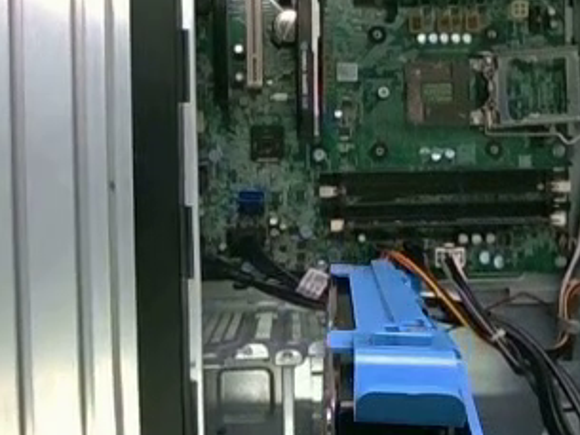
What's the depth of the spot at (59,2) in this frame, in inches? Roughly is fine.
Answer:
Roughly 19 in from the viewpoint.
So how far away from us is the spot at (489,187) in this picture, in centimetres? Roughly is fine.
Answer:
It's about 48 cm away.
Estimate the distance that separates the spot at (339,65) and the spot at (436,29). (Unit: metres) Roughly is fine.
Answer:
Somewhere around 0.07 m.
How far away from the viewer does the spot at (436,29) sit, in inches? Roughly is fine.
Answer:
It's 19 in away.
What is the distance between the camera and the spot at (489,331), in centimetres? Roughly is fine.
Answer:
Depth: 43 cm.
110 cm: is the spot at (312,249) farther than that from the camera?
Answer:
no
